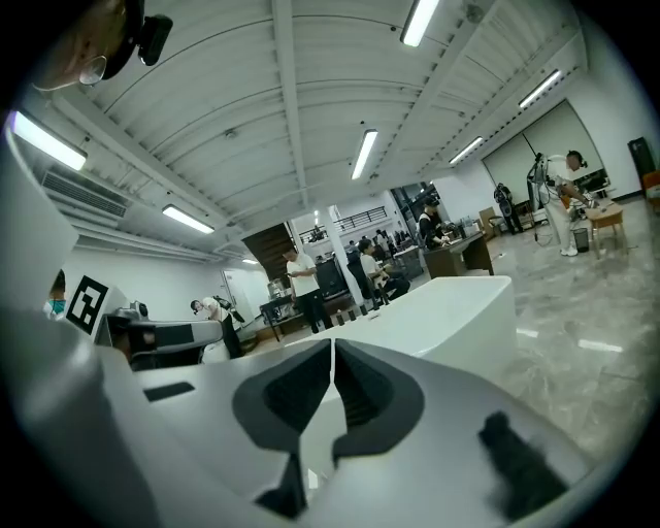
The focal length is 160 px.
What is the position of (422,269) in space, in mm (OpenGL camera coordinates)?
(2536, -213, -4061)

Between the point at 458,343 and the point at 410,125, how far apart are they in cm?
311.4

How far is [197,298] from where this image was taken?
3.096 metres

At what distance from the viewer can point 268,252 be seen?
4.613 meters

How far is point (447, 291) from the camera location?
38.50 inches

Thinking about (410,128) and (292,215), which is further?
(292,215)

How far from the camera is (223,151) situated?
4.939ft

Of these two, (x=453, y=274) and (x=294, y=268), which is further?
(x=294, y=268)

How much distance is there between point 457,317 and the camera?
0.630 m

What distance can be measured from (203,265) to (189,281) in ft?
2.771

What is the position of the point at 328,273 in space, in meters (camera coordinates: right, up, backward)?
(-0.119, -0.310, -4.118)

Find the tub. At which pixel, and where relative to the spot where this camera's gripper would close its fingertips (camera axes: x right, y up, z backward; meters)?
(443, 309), offset (0.655, -0.226, -0.669)

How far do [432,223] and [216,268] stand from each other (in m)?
5.756

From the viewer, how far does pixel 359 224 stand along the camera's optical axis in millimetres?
5180

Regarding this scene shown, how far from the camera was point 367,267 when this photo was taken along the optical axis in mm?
2347

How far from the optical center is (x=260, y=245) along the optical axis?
4.446 meters

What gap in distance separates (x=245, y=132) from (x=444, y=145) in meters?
4.592

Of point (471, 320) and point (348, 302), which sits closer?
point (471, 320)
